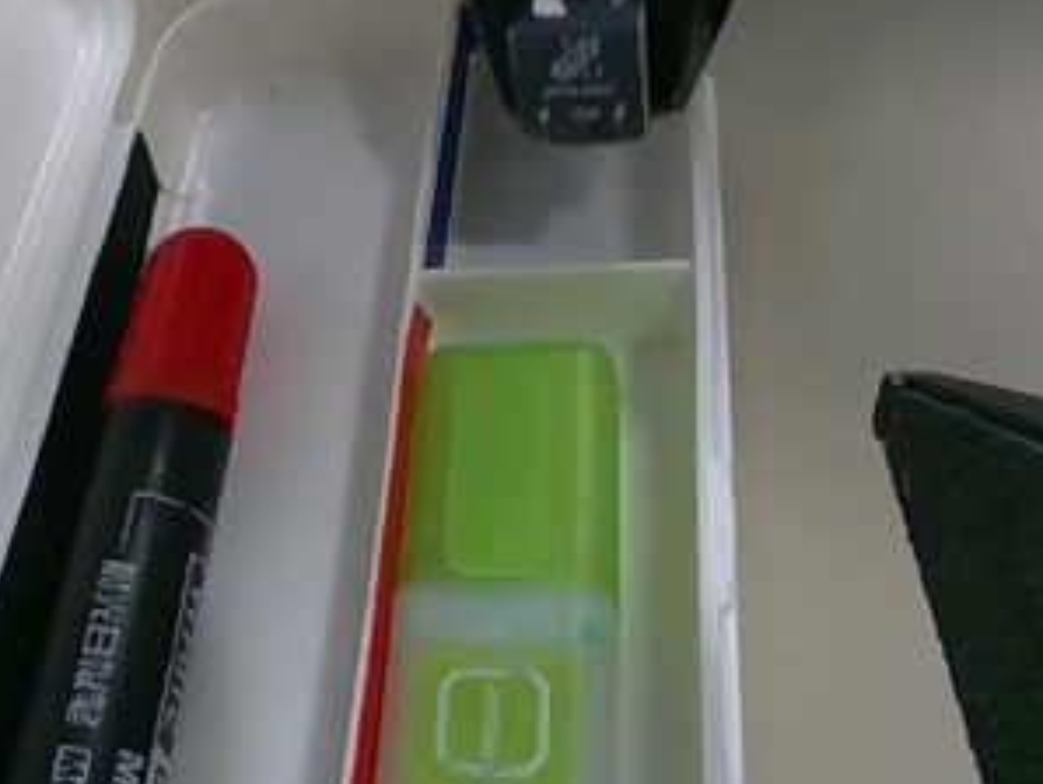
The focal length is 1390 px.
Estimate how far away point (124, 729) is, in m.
0.152
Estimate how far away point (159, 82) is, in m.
0.217
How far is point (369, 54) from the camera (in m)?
0.222
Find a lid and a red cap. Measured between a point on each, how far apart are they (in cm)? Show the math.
Lid: pixel (516, 442), depth ≈ 16.9 cm
Red cap: pixel (180, 344), depth ≈ 18.1 cm
Difference across the image ≈ 4.4 cm
Depth difference = 18.1 - 16.9 = 1.2 cm
Total distance = sqrt(difference across the image^2 + depth difference^2) = sqrt(4.4^2 + 1.2^2) = 4.6 cm
